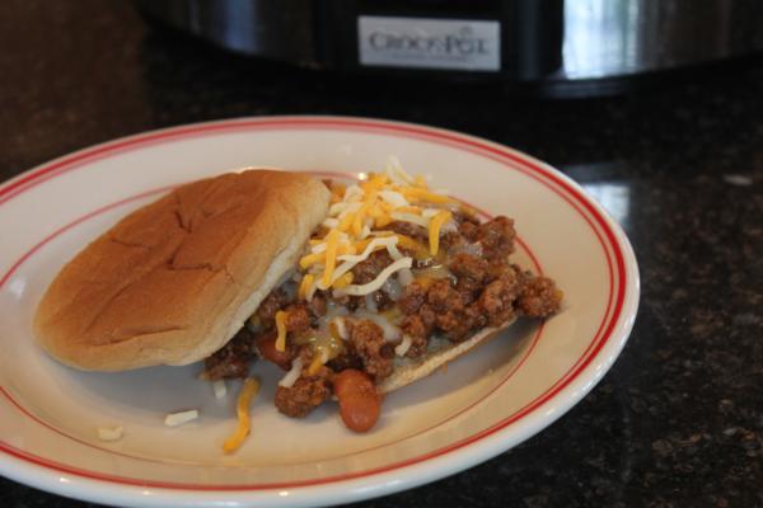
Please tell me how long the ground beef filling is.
Roughly 11.4 centimeters.
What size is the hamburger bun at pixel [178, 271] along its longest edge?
Roughly 10.3 centimeters.
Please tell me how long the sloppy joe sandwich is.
Roughly 16.2 centimeters.
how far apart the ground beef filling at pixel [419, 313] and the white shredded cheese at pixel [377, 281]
Roughly 1.9 centimeters.
